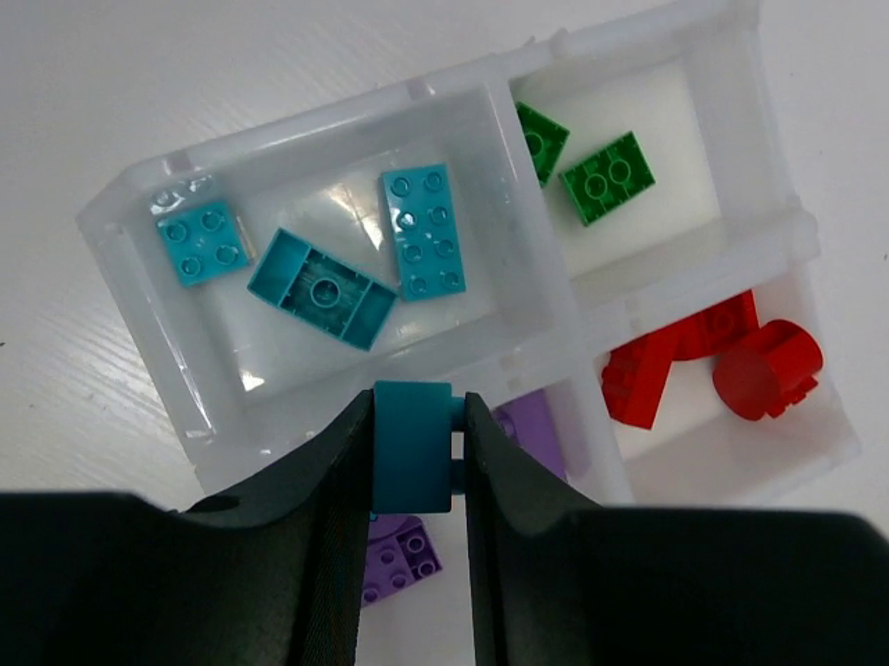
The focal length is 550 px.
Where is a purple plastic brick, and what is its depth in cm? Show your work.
Location: (403, 558)
Edge pixels: (380, 540), (404, 588)
Span in pixels = sqrt((404 - 380)^2 + (588 - 540)^2) = 54 px
Physical span ≈ 2.9 cm
Distance from the camera = focal length * physical span / span in pixels = 550 * 2.9 / 54 = 29.5 cm
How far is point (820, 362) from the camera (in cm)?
29.5
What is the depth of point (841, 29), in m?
0.338
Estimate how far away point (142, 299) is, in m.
0.223
